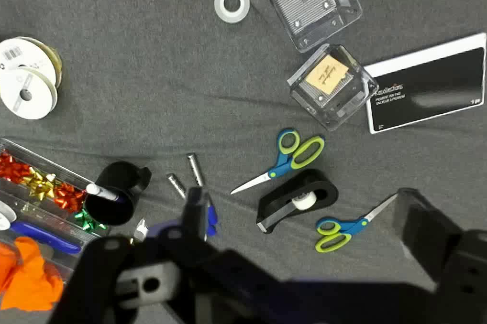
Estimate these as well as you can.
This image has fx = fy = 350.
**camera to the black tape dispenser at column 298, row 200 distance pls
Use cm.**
65.8 cm.

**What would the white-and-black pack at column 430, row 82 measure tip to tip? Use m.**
0.202 m.

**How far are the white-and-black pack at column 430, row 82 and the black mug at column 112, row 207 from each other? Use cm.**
59.9 cm.

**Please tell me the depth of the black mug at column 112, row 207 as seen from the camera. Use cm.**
63.3 cm.

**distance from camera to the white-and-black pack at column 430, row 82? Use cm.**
60.4 cm.

